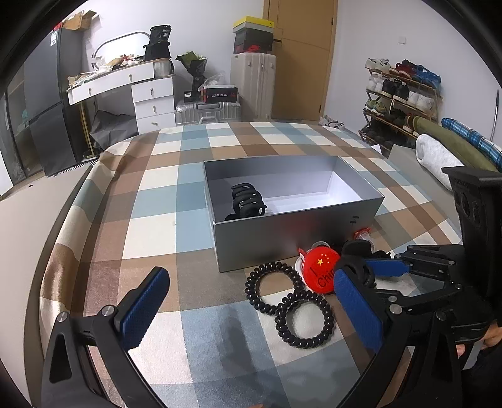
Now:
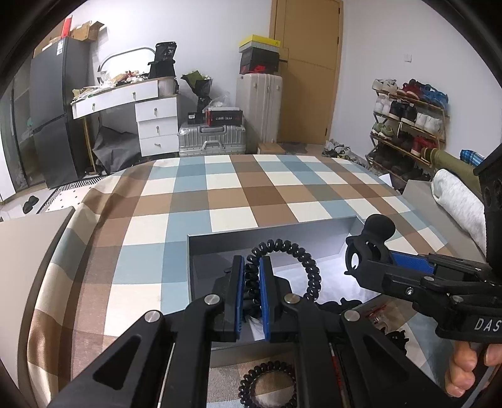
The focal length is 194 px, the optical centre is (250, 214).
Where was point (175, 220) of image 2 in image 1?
[185, 169]
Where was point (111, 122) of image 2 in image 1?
[107, 106]
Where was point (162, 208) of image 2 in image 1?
[172, 162]
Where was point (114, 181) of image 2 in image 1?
[125, 145]
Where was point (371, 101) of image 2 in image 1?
[365, 79]
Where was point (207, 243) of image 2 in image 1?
[218, 168]
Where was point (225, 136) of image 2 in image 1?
[221, 112]
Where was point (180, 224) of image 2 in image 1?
[190, 171]
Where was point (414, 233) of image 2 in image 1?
[398, 187]
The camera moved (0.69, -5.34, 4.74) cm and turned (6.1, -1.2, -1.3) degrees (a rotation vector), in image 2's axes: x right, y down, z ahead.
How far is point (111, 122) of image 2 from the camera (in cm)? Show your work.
Match in image 1: (107, 106)
Lens distortion: too large to triangulate
Estimated depth ≈ 141.2 cm
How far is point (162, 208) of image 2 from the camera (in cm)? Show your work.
Match in image 1: (172, 162)
Lens distortion: too large to triangulate
Estimated depth ≈ 28.6 cm
